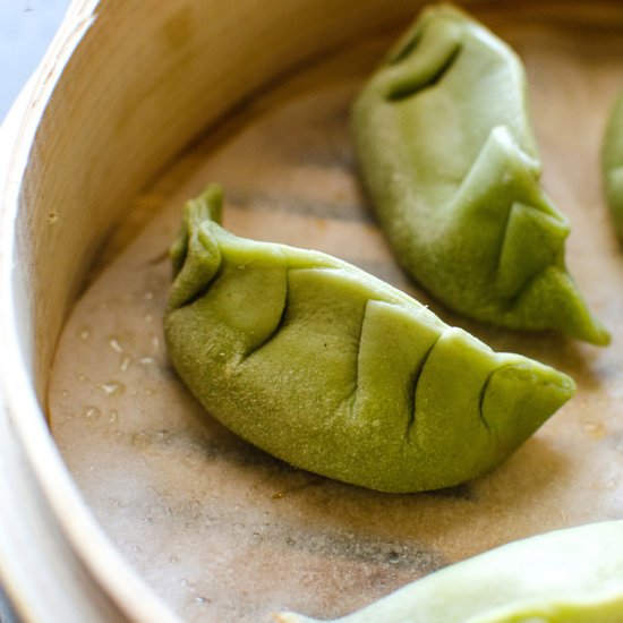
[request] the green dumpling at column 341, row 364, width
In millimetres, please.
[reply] 38 millimetres
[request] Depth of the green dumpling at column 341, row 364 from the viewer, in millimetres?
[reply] 264 millimetres
